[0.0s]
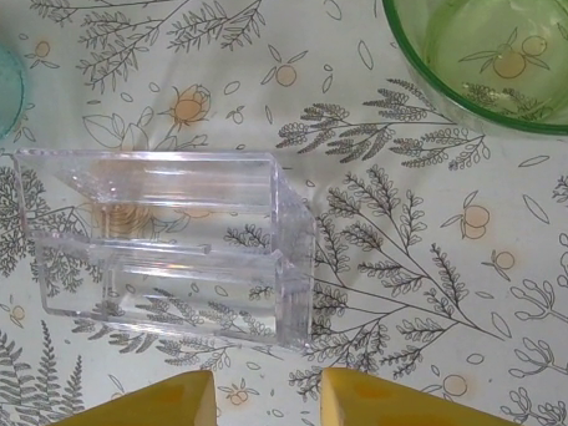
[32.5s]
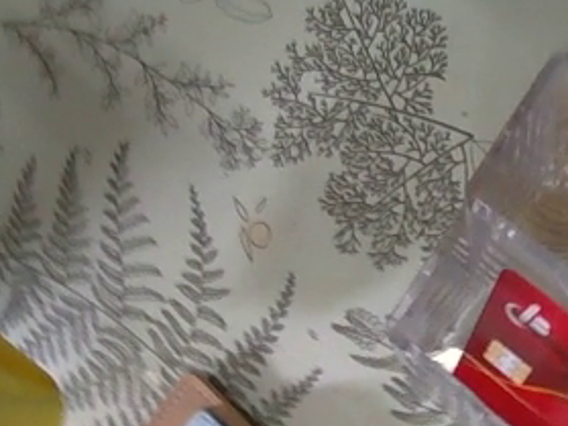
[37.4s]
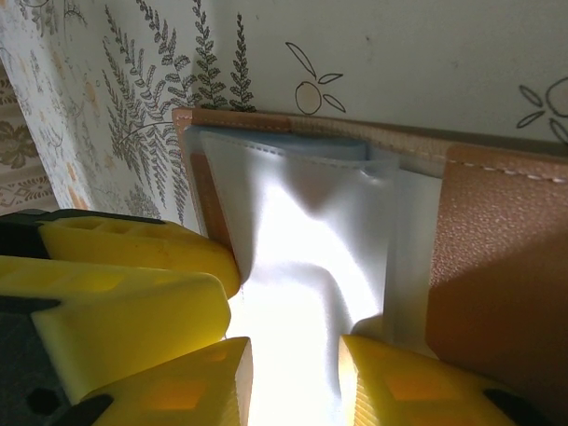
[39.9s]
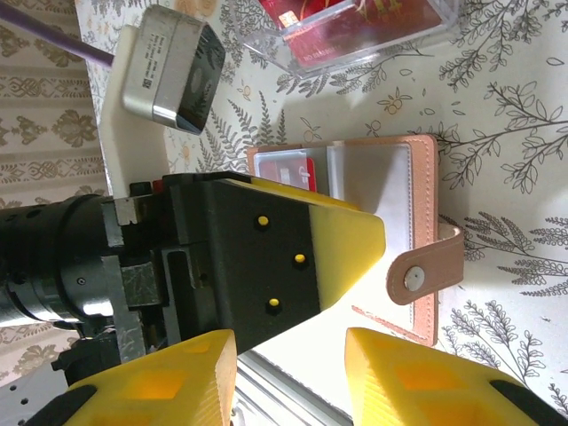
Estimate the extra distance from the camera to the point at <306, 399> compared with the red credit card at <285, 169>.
5.9 cm.
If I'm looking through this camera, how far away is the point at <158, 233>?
13.4 cm.
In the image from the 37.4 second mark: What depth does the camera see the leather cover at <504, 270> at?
5.9 cm.
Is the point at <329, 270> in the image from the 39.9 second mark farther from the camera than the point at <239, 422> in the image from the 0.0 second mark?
No.
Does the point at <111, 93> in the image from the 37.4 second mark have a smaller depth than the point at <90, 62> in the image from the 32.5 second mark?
Yes.
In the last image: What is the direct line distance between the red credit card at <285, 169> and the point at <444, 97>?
10.6 cm.
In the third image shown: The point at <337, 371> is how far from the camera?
10.4 cm.
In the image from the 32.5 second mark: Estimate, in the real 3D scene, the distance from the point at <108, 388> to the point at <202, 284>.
4.8 cm.
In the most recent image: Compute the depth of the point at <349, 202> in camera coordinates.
19.5 cm.
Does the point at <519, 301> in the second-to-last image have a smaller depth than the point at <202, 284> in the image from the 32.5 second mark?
Yes.
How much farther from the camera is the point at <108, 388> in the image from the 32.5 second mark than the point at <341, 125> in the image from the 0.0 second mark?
4.8 cm.
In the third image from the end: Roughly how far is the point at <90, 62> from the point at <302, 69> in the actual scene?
7.7 cm.
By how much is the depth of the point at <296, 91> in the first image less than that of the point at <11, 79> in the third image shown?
21.2 cm.
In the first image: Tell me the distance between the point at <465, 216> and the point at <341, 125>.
6.3 cm.
